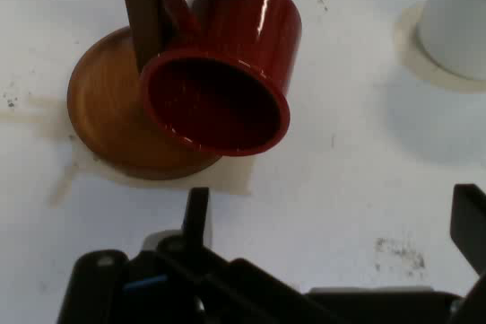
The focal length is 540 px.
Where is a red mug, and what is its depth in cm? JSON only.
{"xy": [214, 90], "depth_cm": 40.4}
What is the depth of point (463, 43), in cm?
43.8
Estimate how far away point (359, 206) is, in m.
0.401
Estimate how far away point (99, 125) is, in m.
0.429
